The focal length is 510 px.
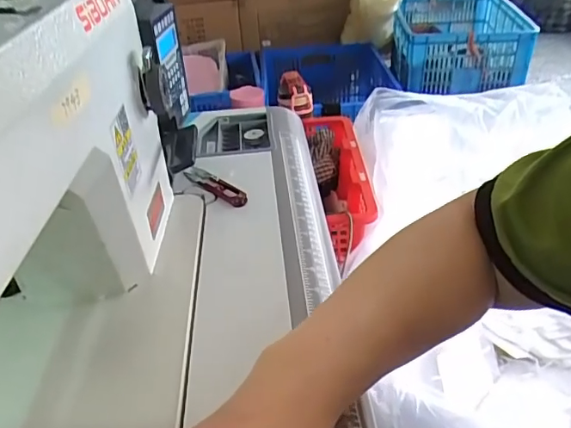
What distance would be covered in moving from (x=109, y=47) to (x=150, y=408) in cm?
25.4

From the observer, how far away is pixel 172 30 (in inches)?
19.75

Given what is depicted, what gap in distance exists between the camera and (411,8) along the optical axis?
2.03 meters

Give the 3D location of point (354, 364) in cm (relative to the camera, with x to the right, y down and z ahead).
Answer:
(3.7, 8.0, 27.1)

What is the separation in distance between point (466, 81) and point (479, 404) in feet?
4.11

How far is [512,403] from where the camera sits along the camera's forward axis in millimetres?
673

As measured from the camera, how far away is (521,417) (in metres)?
0.65

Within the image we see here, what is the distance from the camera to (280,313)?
0.53 m

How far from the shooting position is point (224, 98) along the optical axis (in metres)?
1.77

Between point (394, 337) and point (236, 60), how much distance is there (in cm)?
189.6

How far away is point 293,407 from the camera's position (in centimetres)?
24.1

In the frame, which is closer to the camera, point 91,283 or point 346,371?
point 346,371

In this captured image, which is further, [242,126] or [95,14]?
[242,126]

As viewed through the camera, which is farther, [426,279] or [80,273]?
[80,273]

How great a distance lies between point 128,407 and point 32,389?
0.228 ft

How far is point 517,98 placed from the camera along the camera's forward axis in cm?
89.9

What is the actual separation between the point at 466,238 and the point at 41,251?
12.06 inches

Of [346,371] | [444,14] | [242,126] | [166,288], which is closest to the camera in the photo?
[346,371]

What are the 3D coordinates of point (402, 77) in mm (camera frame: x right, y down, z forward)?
(411, -483, 1805)

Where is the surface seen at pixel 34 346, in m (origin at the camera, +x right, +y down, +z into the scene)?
(-0.183, 0.097, 0.371)

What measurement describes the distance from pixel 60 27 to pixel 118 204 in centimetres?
12.5

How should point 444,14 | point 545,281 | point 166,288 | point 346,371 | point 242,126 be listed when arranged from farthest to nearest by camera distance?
point 444,14, point 242,126, point 166,288, point 545,281, point 346,371

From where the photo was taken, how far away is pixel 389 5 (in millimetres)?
1842
